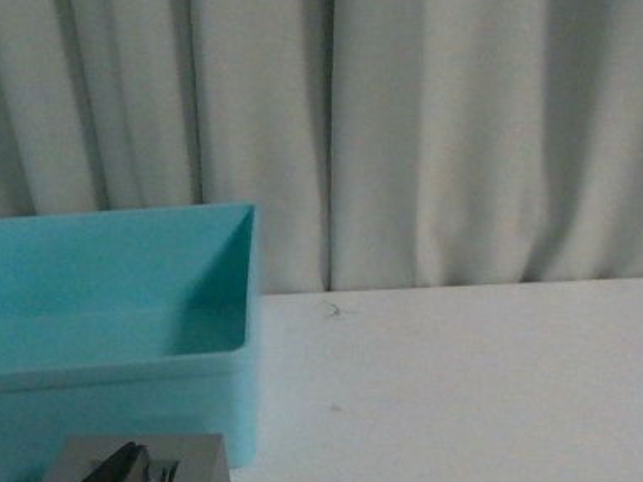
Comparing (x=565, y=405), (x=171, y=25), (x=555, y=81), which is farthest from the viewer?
(x=555, y=81)

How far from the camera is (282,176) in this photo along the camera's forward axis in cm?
60.5

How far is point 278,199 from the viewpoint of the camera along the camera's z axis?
24.25 inches

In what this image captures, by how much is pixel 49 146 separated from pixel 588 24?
0.455 meters

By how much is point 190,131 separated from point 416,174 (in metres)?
0.199

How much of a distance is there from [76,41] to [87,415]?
0.309 metres

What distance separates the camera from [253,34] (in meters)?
0.544

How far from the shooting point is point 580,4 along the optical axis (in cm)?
54.0

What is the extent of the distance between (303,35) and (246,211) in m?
0.157

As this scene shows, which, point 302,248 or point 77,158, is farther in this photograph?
point 302,248

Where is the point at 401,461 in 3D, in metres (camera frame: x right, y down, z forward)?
(0.055, 0.154, 0.452)

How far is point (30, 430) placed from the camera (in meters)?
0.413

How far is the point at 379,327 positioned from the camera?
602mm

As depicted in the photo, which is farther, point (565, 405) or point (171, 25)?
point (171, 25)

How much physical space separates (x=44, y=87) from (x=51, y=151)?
5.4 centimetres

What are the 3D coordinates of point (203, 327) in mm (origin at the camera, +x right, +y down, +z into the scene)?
(-108, 80, 610)

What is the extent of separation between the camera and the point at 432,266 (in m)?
0.660

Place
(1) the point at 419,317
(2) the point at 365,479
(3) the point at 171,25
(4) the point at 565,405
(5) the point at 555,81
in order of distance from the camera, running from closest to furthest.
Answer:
(2) the point at 365,479, (4) the point at 565,405, (3) the point at 171,25, (5) the point at 555,81, (1) the point at 419,317

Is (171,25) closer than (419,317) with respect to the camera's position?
Yes

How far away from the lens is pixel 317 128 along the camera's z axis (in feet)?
1.926

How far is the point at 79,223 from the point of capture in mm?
601

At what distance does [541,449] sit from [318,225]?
0.937 ft

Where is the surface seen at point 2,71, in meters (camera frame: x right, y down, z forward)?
(-0.248, -0.131, 0.535)
